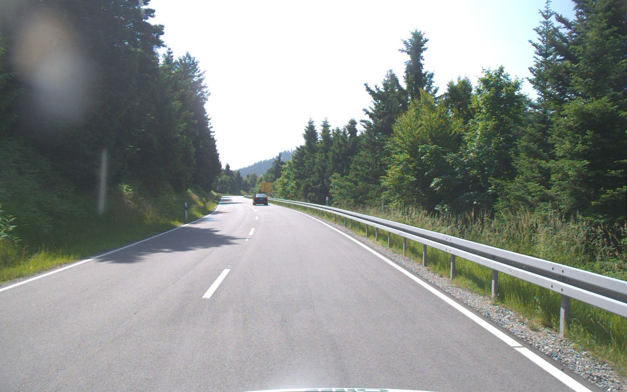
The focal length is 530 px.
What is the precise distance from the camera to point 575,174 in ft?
48.9

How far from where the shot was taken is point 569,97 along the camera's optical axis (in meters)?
18.9

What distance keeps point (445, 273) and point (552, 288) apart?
13.6ft

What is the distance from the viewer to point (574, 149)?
15183 millimetres

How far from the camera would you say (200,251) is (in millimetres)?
14377

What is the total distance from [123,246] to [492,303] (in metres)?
12.6

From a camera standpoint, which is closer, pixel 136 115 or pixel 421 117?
pixel 136 115

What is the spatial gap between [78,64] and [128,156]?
8.03 m

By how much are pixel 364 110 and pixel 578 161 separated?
87.6 ft

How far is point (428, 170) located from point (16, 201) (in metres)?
24.3

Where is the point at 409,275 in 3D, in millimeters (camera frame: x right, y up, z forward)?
(1815, -1429, 9960)

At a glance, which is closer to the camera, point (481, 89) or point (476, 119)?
point (476, 119)

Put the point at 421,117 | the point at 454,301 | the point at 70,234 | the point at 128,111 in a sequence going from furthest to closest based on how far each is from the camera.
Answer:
1. the point at 421,117
2. the point at 128,111
3. the point at 70,234
4. the point at 454,301

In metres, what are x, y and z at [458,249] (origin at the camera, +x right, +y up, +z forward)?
(2.59, -0.91, 9.38)

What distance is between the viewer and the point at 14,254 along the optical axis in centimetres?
1390

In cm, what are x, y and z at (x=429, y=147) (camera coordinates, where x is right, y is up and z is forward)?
(644, 257, 2931)

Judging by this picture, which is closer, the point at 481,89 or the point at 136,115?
the point at 136,115

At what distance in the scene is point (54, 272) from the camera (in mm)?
10966

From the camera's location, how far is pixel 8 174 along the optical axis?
17.4 meters

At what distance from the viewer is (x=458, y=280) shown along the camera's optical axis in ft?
30.7

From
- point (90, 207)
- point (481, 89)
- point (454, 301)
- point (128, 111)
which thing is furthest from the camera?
point (481, 89)

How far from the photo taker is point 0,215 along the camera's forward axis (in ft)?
49.3

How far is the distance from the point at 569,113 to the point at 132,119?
68.9 ft
